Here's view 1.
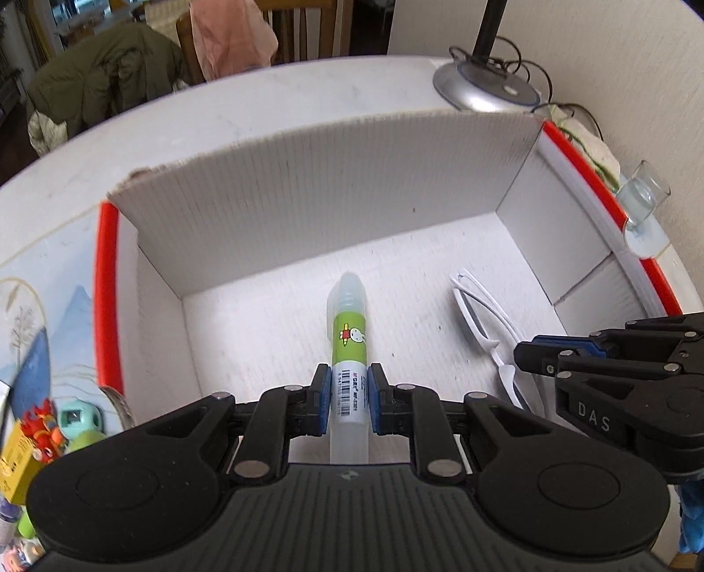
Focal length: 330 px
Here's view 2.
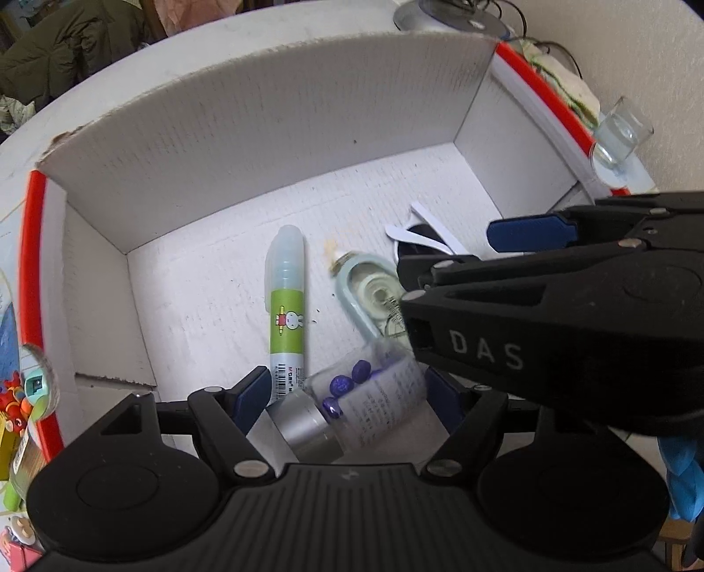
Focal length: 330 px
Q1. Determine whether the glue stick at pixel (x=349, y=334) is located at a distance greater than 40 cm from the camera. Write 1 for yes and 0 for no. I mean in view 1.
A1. 0

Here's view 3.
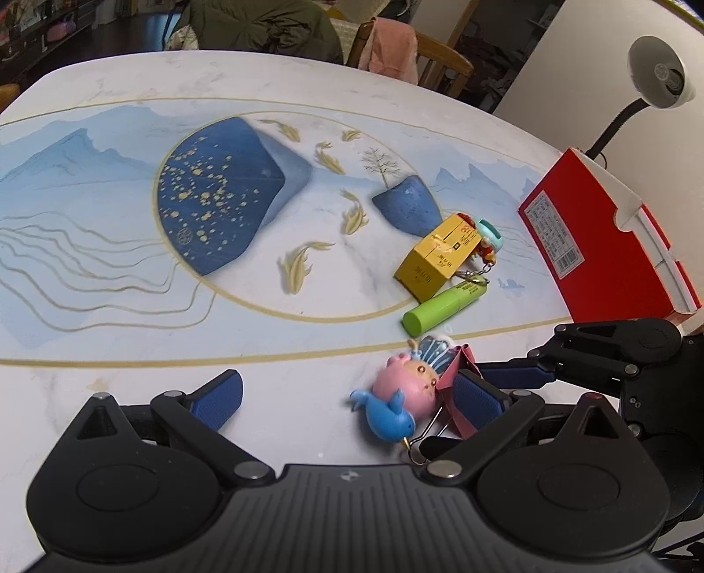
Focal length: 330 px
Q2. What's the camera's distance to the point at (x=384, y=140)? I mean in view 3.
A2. Roughly 34.4 cm.

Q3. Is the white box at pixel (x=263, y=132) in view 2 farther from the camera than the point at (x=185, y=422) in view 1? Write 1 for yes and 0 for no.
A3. 1

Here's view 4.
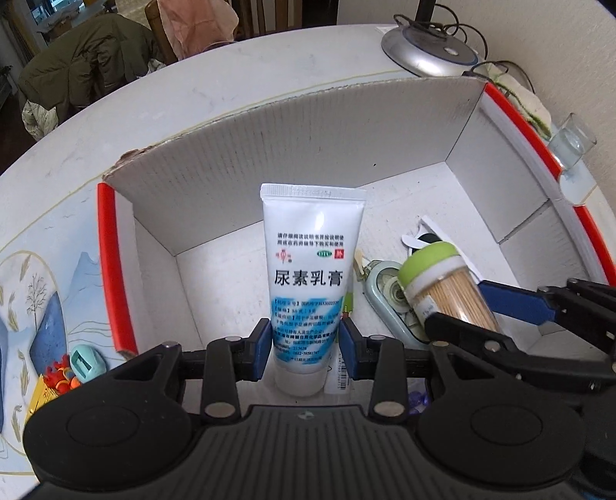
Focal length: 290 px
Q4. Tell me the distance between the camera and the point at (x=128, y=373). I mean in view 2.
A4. Roughly 14.7 cm.

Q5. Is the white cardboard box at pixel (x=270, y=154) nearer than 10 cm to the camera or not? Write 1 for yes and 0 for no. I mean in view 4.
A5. 0

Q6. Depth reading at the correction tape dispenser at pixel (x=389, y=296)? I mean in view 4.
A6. Roughly 20.1 cm.

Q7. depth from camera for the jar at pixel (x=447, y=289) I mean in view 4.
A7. Roughly 15.4 cm.

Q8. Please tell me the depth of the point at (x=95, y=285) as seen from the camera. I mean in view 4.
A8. Roughly 21.7 cm.

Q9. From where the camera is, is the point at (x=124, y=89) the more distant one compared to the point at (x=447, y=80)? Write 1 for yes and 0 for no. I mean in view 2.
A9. 1

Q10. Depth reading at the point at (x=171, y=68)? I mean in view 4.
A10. Roughly 33.7 cm.

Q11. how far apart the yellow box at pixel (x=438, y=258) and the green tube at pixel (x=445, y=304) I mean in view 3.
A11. Roughly 3.1 cm.

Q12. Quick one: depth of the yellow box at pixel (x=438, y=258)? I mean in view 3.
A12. Roughly 21.4 cm.

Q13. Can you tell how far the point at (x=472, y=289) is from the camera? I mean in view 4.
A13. Roughly 15.3 cm.

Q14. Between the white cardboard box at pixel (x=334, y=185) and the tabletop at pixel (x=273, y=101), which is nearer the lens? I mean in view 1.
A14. The white cardboard box.

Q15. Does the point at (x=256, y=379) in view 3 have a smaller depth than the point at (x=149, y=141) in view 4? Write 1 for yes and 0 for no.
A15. 1

